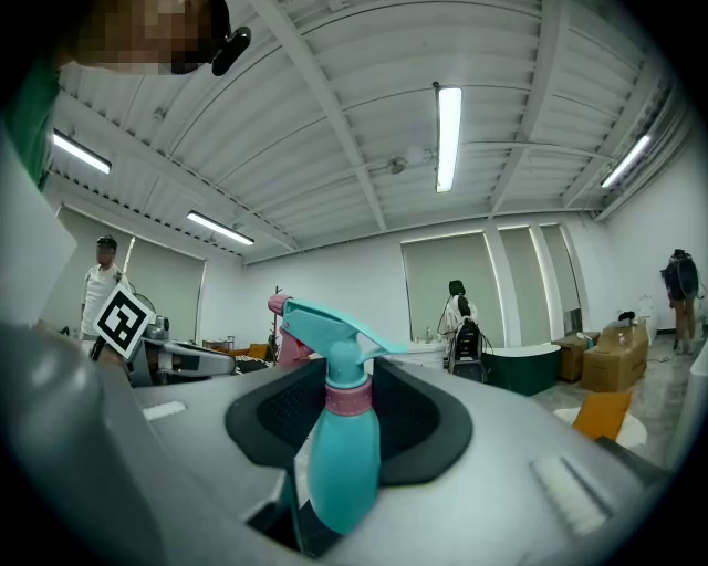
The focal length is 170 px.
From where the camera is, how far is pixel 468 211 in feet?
7.412

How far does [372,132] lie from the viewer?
1281 mm

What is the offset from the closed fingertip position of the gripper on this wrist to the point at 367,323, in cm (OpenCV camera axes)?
(28.4, 70.2, 256.0)

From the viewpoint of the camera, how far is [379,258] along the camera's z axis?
2.893 meters

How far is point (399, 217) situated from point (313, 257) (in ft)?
5.986

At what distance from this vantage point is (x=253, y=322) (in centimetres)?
348.5

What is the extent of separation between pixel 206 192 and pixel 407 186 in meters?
2.629

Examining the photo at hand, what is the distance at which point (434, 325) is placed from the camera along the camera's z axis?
7.686 ft

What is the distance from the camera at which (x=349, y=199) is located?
2239 mm

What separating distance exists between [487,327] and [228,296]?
5291mm

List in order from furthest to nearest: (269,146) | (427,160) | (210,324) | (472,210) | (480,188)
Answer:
(210,324) > (472,210) > (480,188) > (427,160) > (269,146)

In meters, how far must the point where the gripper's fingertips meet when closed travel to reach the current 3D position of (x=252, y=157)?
2.118

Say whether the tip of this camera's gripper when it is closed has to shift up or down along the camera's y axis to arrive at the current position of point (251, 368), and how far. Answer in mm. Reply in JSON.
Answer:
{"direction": "down", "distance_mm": 1531}

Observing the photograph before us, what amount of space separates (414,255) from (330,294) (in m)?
1.629

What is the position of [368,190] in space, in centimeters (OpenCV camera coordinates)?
(21.8, -103.9, 188.0)

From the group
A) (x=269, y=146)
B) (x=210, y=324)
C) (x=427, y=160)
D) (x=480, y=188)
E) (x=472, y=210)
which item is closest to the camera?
(x=269, y=146)

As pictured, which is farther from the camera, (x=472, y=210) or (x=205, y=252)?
(x=205, y=252)

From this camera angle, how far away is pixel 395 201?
2.292 metres

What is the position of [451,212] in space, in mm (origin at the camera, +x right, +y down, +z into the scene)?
(1618, -1031, 2355)

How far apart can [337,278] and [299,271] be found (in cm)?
90.9

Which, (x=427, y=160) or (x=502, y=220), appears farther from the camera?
(x=502, y=220)

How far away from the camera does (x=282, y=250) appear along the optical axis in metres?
3.454

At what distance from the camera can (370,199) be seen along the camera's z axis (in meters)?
2.026

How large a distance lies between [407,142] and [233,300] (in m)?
4.633

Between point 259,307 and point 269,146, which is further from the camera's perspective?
point 259,307

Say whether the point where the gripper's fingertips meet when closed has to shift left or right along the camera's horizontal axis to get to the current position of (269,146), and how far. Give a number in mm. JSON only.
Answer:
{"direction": "left", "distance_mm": 801}

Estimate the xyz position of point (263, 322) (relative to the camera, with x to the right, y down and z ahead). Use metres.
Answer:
(-1.906, 0.994, 3.379)
